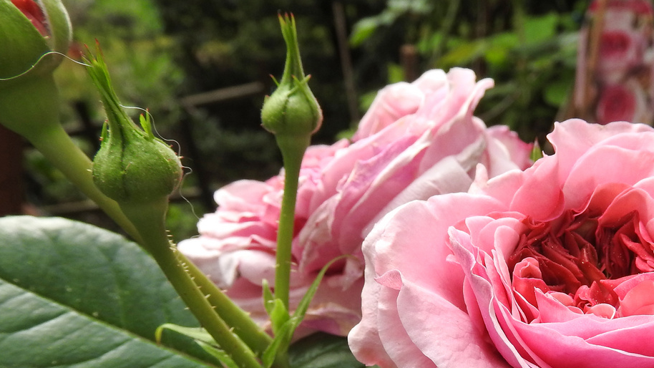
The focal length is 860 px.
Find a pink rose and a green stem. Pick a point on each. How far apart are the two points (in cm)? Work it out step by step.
Pink rose: at (607, 352), depth ≈ 15.0 cm
Green stem: at (86, 185), depth ≈ 16.3 cm
Difference across the image ≈ 10.1 cm
Depth difference = 16.3 − 15.0 = 1.3 cm
Straight-line distance = √(difference across the image² + depth difference²) = √(10.1² + 1.3²) = 10.2 cm
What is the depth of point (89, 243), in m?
0.211
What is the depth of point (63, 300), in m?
0.204
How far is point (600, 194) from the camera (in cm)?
17.5
